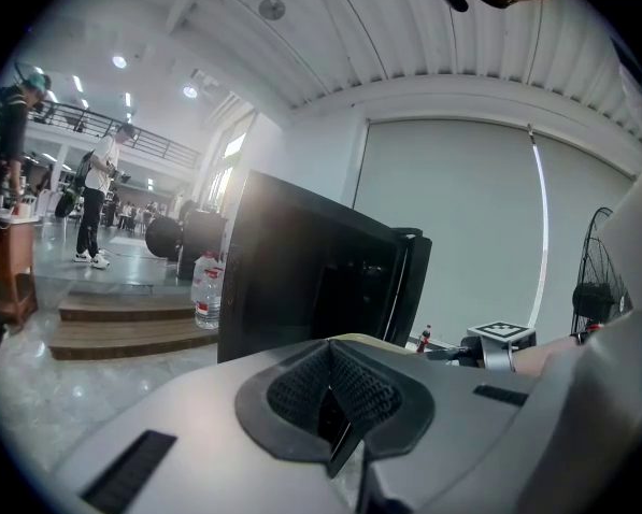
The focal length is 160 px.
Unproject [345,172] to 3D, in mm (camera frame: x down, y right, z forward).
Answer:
(-878, 249, 1575)

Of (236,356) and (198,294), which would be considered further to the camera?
(198,294)

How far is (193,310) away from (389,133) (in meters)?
2.947

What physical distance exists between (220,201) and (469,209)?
15.692 ft

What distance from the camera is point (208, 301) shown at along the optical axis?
1.323 m

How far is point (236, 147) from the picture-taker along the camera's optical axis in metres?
4.030

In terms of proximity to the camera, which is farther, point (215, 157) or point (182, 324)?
point (215, 157)

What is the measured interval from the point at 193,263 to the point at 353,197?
89.09 inches

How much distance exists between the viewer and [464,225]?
3.750 feet

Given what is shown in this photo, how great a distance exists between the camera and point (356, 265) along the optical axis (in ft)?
1.548

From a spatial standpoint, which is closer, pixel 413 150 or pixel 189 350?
pixel 189 350

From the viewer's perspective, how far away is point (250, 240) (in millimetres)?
238

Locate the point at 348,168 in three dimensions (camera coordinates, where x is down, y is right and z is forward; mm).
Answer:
(-943, 287, 1594)

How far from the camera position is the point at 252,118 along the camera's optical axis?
12.690ft

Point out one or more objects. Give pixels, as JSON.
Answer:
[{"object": "water bottle", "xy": [207, 295]}]

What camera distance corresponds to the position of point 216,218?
6.924ft

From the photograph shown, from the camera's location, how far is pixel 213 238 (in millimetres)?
2124

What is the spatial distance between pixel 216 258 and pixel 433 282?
7.591 feet
